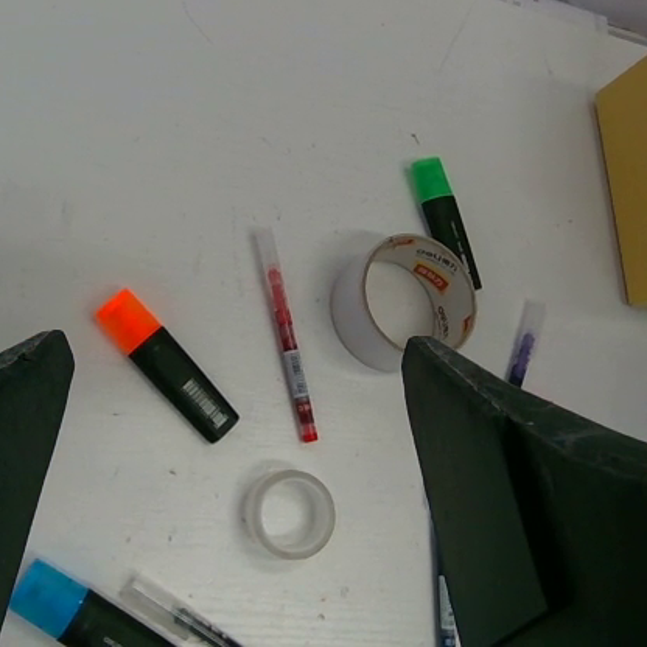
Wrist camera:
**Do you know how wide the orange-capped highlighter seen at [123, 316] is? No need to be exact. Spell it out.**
three centimetres

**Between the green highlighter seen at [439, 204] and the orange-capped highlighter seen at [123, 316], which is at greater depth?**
the green highlighter

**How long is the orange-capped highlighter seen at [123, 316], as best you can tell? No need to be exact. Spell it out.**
ten centimetres

